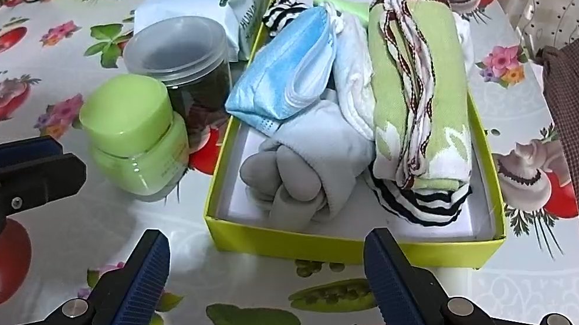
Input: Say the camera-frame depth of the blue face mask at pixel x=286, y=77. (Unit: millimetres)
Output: 180
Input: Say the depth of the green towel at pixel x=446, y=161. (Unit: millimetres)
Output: 165
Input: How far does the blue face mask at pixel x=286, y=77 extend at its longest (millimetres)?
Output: 75
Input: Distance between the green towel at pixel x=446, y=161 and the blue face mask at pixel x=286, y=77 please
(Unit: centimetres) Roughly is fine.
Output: 9
